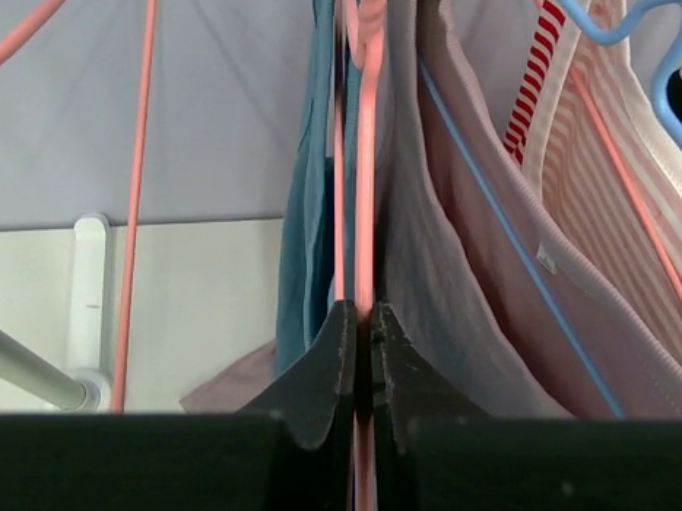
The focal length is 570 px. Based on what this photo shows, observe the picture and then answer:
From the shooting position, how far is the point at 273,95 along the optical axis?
1.446ft

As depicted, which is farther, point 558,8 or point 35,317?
point 35,317

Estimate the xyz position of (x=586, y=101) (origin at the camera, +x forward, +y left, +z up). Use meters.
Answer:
(0.276, -0.123, 0.077)

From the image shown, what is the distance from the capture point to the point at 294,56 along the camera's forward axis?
0.405m

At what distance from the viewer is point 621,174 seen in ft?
0.868

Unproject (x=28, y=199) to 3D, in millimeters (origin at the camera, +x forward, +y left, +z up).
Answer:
(556, 297, 54)

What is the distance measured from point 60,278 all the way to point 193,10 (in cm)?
33.8

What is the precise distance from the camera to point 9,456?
0.113 feet

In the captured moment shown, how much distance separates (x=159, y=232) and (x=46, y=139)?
0.160 meters

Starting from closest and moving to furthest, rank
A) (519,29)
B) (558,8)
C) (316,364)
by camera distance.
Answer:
(316,364) < (558,8) < (519,29)

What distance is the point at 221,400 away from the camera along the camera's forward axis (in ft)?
1.734

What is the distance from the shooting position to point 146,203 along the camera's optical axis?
1.888 ft

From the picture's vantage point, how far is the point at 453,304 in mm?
312

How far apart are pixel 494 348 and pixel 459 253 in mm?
52

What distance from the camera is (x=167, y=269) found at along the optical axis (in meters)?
0.590

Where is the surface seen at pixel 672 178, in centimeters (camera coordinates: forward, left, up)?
(24.6, -14.9, 3.5)

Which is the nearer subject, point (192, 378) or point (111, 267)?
point (192, 378)

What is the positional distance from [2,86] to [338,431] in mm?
442

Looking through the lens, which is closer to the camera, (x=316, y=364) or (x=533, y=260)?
(x=316, y=364)

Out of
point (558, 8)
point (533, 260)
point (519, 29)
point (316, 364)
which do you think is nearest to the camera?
point (316, 364)

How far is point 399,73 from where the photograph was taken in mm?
279

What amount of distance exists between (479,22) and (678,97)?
139mm

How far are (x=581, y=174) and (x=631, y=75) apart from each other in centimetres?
5.7
